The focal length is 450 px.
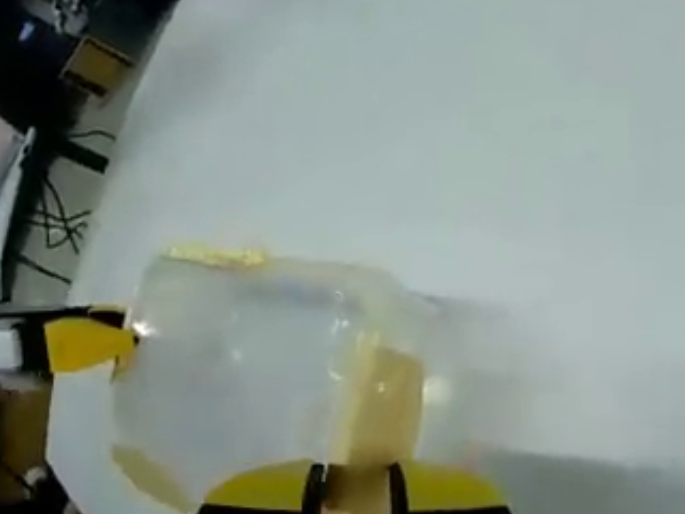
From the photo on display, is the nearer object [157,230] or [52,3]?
[157,230]

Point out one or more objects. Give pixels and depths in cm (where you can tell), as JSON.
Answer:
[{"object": "yellow latch", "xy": [358, 435], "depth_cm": 11.7}, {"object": "container", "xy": [264, 390]}]

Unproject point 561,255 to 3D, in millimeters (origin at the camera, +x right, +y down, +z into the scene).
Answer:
(87, -1, 166)

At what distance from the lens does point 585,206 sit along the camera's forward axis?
16.4cm

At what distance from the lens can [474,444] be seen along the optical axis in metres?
0.17

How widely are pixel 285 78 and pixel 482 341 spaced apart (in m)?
0.28

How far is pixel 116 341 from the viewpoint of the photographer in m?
0.21

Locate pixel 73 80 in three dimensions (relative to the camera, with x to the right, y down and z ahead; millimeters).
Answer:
(-3314, -2198, 4582)

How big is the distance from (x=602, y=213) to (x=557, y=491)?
0.11 meters

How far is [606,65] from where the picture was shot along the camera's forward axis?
0.563 ft

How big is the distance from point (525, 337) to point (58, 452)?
2.064 feet

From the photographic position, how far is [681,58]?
0.14 metres

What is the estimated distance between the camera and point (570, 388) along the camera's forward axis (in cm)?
14.7

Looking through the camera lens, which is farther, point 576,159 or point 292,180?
point 292,180

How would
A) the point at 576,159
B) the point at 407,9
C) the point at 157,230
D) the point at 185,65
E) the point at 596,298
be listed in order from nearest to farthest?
the point at 596,298 < the point at 576,159 < the point at 407,9 < the point at 157,230 < the point at 185,65

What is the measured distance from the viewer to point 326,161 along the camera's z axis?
28.2 cm

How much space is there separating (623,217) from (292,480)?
15.0cm

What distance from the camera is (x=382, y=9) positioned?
0.30m
